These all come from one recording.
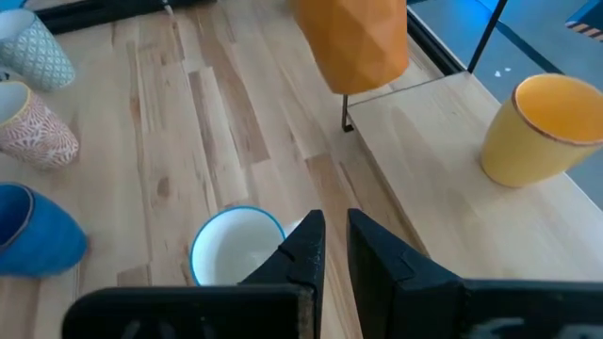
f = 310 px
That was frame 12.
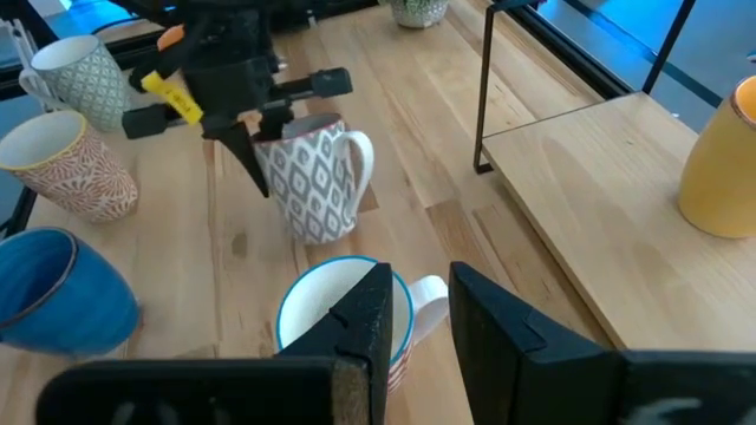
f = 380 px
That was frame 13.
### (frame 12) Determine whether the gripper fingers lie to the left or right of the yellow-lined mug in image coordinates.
left

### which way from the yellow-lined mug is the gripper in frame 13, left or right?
left

